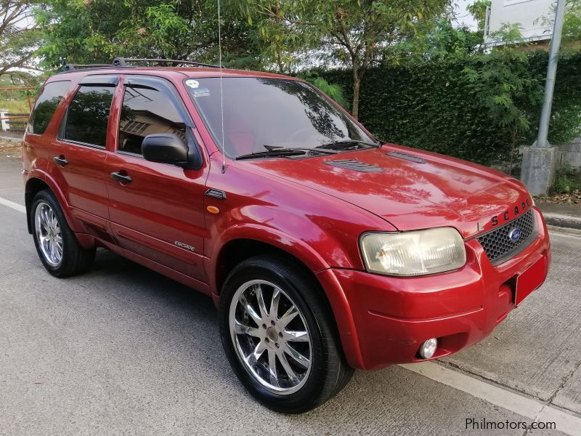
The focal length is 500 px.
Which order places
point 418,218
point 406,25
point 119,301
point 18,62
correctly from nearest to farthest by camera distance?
point 418,218
point 119,301
point 406,25
point 18,62

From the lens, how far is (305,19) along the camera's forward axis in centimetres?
765

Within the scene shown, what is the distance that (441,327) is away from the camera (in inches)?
89.4

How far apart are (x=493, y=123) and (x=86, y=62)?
28.4 ft

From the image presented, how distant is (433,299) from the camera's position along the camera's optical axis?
2.23 meters

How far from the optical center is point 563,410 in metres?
2.63

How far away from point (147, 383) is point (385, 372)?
1.43 meters

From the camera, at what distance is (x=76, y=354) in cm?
333

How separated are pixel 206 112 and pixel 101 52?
856cm

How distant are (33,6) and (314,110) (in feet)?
67.4

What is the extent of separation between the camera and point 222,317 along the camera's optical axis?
9.59ft

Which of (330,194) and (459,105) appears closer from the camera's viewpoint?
(330,194)

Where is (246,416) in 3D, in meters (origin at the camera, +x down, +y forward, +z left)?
(1.06, 2.68, 0.24)

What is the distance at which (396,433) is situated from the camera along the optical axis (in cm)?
250

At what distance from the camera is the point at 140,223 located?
3514 mm

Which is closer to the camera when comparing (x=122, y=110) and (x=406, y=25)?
(x=122, y=110)

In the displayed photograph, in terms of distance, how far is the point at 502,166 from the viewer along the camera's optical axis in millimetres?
8289

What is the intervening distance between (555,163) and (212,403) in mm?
6968

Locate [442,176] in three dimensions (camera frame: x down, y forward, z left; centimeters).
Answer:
(-25, 300, -91)

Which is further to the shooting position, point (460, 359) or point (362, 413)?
point (460, 359)

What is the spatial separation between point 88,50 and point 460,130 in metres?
7.57

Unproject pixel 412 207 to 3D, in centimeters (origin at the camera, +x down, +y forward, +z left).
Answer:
(-5, 243, -59)

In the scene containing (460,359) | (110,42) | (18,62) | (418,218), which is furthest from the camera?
(18,62)
